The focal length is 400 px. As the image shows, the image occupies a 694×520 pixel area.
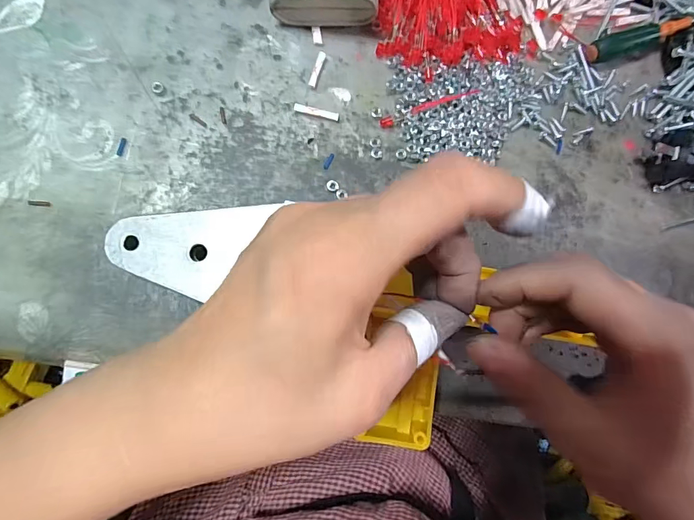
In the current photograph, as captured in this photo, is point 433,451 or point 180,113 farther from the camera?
point 433,451

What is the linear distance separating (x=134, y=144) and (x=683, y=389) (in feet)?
0.915

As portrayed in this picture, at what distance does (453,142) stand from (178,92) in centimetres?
17.0

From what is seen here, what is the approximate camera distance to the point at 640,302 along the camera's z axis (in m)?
0.128

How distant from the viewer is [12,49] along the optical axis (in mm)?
236

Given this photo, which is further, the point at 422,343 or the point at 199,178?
the point at 199,178

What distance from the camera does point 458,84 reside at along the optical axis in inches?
9.99

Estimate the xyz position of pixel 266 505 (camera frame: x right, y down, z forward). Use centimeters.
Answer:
(-6.1, 19.0, 31.5)

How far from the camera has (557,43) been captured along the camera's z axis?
10.70 inches

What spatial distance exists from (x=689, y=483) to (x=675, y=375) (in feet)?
0.137

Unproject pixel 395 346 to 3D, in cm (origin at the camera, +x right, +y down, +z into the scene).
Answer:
(1.7, 2.9, 13.4)

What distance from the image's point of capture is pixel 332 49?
10.08 inches

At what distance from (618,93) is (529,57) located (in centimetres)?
7.0

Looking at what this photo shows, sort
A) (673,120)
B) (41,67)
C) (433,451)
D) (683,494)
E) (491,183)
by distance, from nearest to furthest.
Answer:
(491,183), (683,494), (41,67), (673,120), (433,451)

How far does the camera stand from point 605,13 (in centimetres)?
27.6

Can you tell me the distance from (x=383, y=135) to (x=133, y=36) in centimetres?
15.7

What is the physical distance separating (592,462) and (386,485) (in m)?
0.221

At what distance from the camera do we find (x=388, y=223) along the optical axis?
101 millimetres

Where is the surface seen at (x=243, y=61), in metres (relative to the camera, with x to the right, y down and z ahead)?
(-0.063, -0.122, 0.250)

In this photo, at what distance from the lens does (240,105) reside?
9.76 inches

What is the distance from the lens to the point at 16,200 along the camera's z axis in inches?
9.09

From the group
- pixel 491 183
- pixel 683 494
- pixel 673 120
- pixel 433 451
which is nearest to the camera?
pixel 491 183

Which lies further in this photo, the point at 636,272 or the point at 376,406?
the point at 636,272
